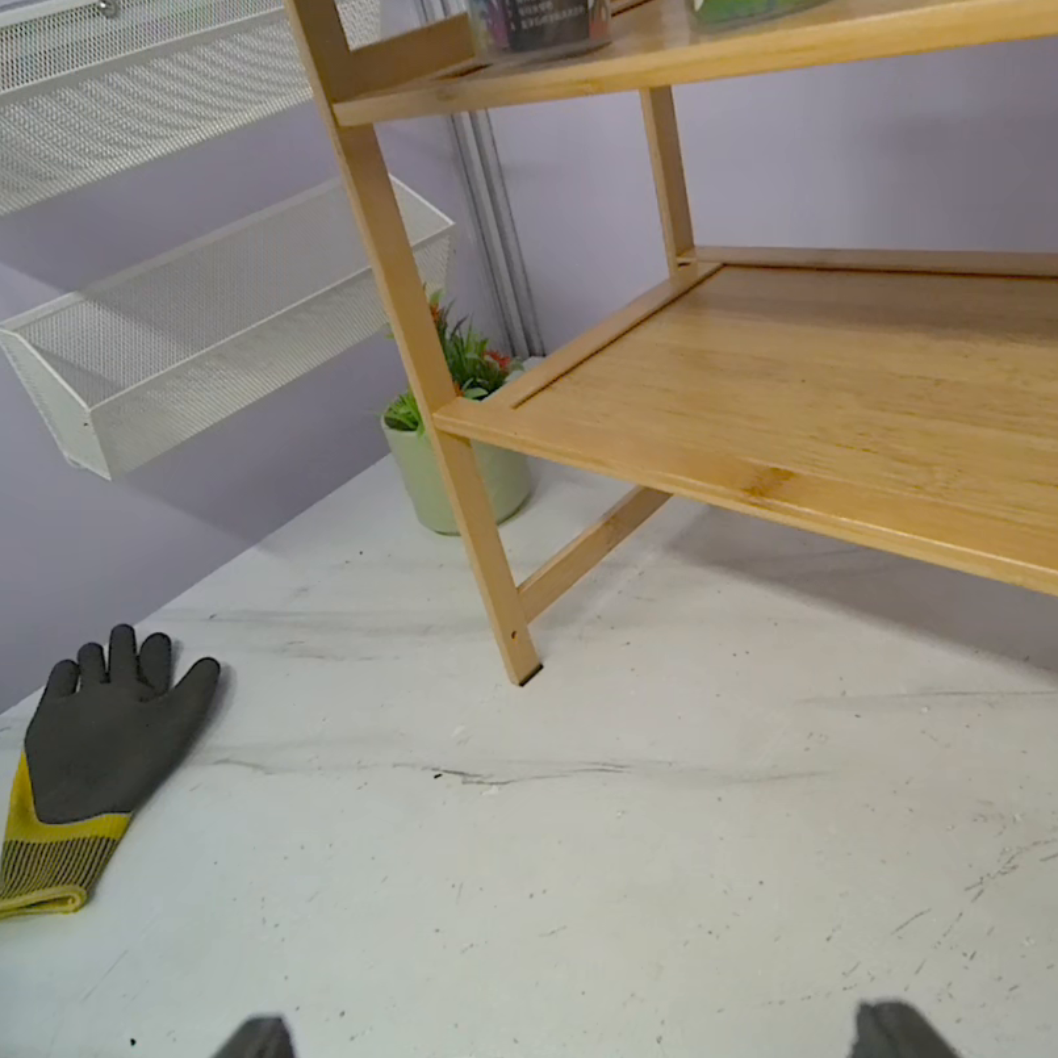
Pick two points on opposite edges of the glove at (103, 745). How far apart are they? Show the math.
True span ≈ 21.7 cm
Opposite edges: (18, 916), (160, 633)
Apparent span = √((160 - 18)² + (916 - 633)²) = 317 px
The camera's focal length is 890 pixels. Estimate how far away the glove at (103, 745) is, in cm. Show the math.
Distance = focal length · true span / apparent span = 890 · 21.7 / 317 = 60.9 cm
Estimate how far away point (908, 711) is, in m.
0.46
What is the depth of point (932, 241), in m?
0.66
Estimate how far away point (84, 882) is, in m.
0.49
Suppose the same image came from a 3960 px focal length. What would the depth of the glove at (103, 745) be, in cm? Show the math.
Distance = focal length · true span / apparent span = 3960 · 21.7 / 317 = 271.1 cm
